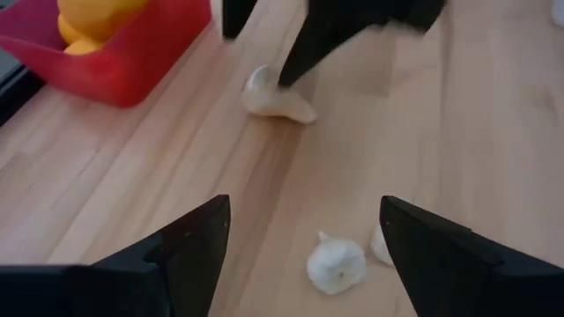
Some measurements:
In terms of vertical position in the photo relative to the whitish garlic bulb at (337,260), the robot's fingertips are further up.
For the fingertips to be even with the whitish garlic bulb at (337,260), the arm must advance 1.6 inches.
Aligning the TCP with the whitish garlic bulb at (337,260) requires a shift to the right.
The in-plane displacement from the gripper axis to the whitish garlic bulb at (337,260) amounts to 0.8 inches to the right and 2.2 inches down.
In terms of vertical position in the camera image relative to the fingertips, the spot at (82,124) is further up.
